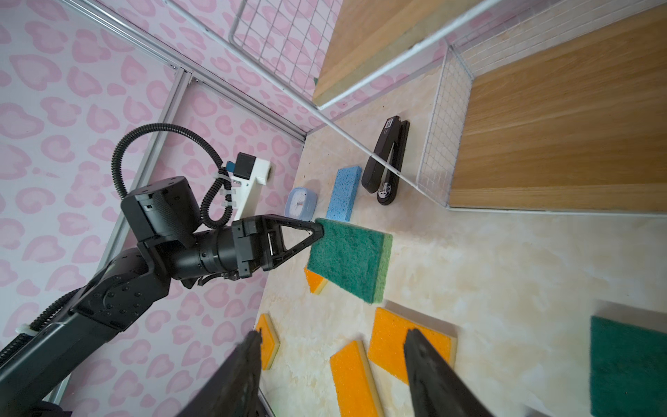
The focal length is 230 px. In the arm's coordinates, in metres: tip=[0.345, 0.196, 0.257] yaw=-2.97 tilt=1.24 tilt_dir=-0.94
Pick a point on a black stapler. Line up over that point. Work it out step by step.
Black stapler: at (392, 144)
Where the gripper would land: (529, 352)
Offset right in the image ≈ -0.089 m
Offset up in the image ≈ 0.315 m
Image right, in the arm's axes = (cos(yaw), sin(yaw)) = (cos(-2.97), sin(-2.97)) = (-0.985, -0.171)
Image up, in the arm's axes = (-sin(yaw), cos(yaw)) = (0.171, -0.985)
Move = offset right × image right + offset up × image up = -0.089 × (-0.985, -0.171) + 0.315 × (0.171, -0.985) = (0.142, -0.295) m
New position = tip + move = (0.345, 0.196) + (0.142, -0.295) = (0.487, -0.099) m
Distance to move = √(0.142² + (-0.295)²) = 0.327 m
Already lined up (within 0.02 m)? 0.327 ≥ 0.02, so no
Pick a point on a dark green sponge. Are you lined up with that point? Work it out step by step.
Dark green sponge: at (352, 261)
Where the gripper would land: (529, 352)
Offset right in the image ≈ -0.101 m
Offset up in the image ≈ 0.084 m
Image right, in the arm's axes = (cos(yaw), sin(yaw)) = (cos(-2.97), sin(-2.97)) = (-0.985, -0.171)
Image up, in the arm's axes = (-sin(yaw), cos(yaw)) = (0.171, -0.985)
Move = offset right × image right + offset up × image up = -0.101 × (-0.985, -0.171) + 0.084 × (0.171, -0.985) = (0.114, -0.065) m
New position = tip + move = (0.345, 0.196) + (0.114, -0.065) = (0.459, 0.131) m
Distance to move = √(0.114² + (-0.065)²) = 0.131 m
Lined up (within 0.02 m)? 0.131 ≥ 0.02, so no
